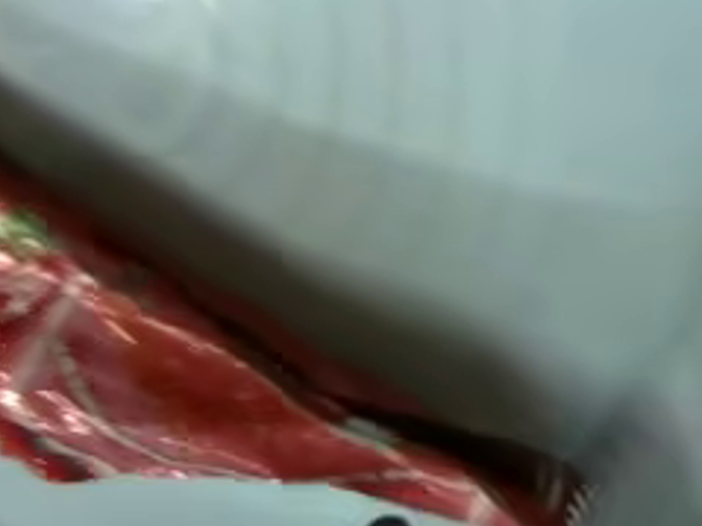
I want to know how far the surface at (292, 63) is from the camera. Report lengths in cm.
11.0 cm
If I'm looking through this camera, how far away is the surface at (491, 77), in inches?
4.0 in
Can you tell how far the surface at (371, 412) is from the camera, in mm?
119 mm
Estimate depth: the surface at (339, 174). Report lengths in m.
0.112 m
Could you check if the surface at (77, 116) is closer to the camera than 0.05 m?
No
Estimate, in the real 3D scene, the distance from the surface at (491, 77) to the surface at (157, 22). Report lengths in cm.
4.0 cm
